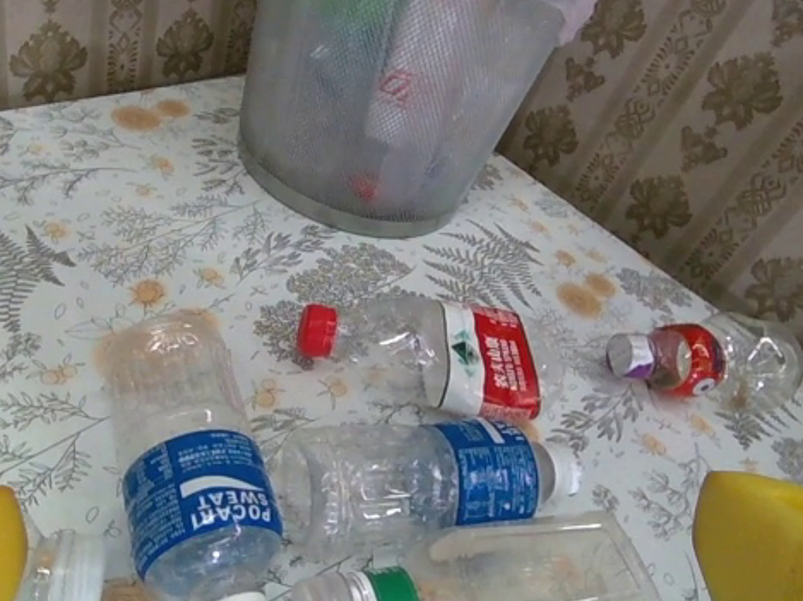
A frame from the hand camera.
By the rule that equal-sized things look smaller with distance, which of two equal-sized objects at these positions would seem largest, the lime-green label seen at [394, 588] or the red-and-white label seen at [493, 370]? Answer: the lime-green label
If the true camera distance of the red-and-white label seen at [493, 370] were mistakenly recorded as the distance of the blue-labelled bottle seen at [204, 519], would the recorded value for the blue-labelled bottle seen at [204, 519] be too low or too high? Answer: too high
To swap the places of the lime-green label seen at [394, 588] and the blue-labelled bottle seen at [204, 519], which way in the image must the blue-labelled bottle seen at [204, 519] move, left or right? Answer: right
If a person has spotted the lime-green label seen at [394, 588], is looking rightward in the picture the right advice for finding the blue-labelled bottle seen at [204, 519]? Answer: no
